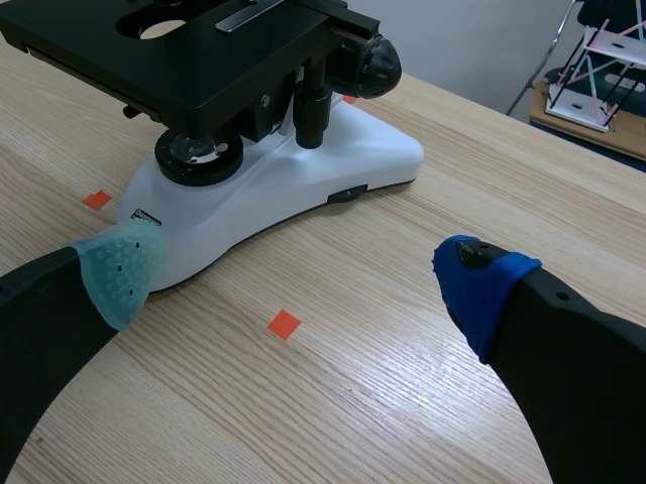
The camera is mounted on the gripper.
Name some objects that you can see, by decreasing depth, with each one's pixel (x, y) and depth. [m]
1. white metal rack: [627, 47], 0.932 m
2. orange tape square: [97, 201], 0.362 m
3. orange tape square: [284, 324], 0.312 m
4. black and white microscope: [260, 134], 0.289 m

